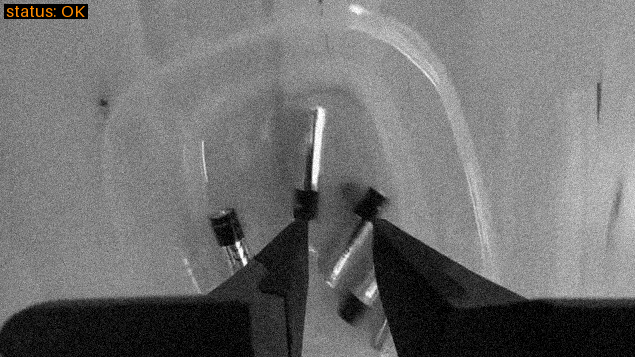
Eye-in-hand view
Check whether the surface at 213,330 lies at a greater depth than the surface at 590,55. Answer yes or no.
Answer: no
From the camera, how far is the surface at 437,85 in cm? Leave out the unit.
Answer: 12.5
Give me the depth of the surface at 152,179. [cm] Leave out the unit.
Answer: 12.9
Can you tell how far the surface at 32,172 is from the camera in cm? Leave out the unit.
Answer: 12.6
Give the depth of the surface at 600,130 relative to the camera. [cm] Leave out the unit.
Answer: 13.1
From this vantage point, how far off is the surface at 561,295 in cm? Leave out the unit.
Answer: 14.7
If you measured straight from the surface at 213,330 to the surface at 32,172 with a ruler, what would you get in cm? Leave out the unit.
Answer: 13.7
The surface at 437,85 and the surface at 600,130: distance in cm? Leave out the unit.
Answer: 7.2
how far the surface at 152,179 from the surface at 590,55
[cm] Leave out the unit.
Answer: 18.0
